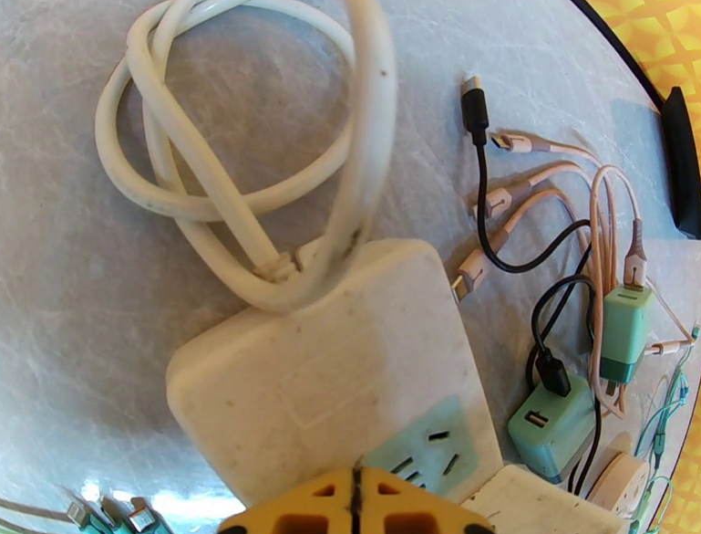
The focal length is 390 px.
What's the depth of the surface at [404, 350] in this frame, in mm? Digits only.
93
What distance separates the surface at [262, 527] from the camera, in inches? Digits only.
2.3
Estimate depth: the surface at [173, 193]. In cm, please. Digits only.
8.9
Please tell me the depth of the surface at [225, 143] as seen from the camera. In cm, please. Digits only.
10.4
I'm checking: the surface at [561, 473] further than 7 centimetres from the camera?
yes
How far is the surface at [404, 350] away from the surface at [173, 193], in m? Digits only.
0.071
